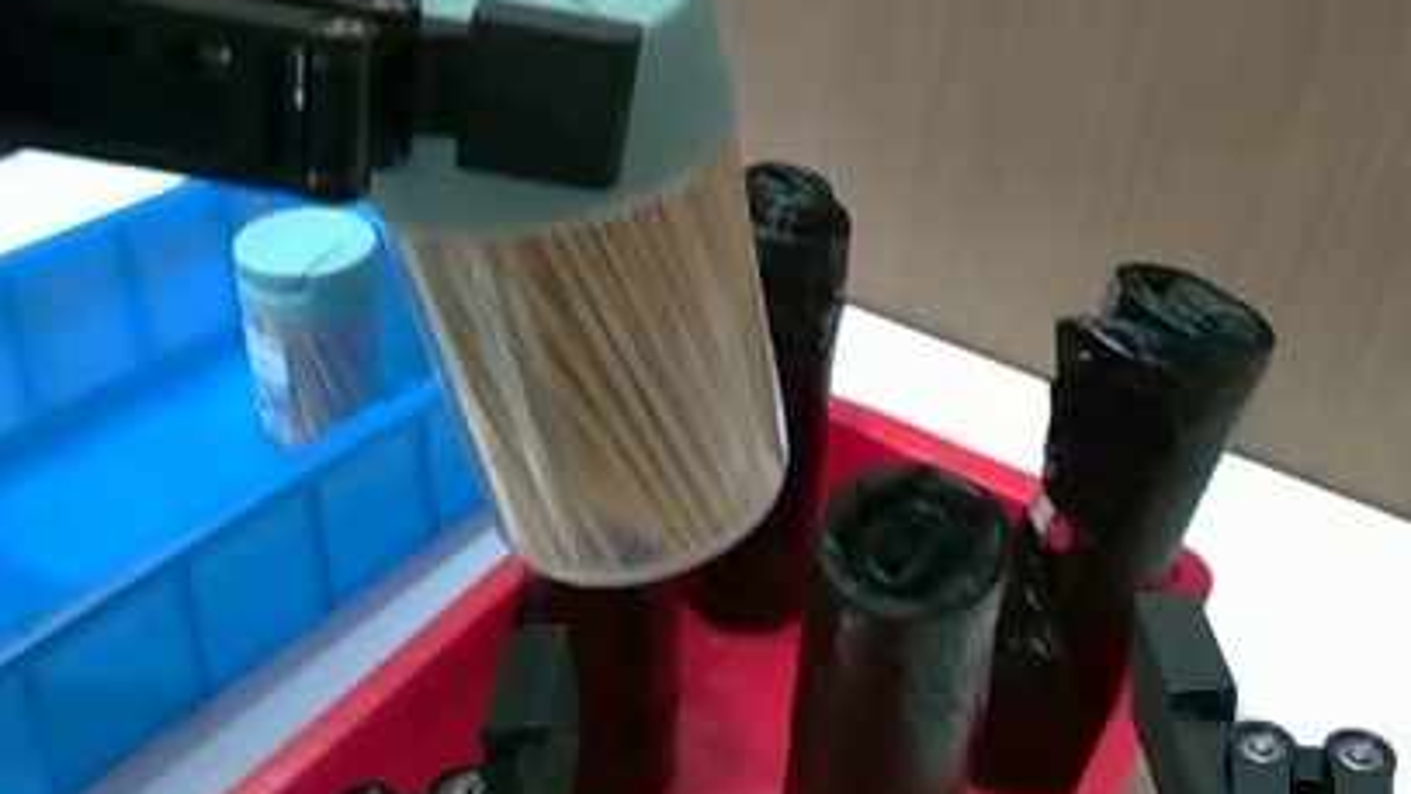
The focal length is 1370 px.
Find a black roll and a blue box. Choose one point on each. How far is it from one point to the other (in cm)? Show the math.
Black roll: pixel (892, 657), depth ≈ 26.4 cm
Blue box: pixel (15, 518), depth ≈ 47.2 cm
Gap in the image plane ≈ 29.5 cm
Depth gap = 47.2 − 26.4 = 20.8 cm
Distance = √(gap in the image plane² + depth gap²) = √(29.5² + 20.8²) = 36.1 cm
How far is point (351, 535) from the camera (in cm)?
44.4
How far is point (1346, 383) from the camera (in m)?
0.56
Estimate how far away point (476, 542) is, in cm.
49.0
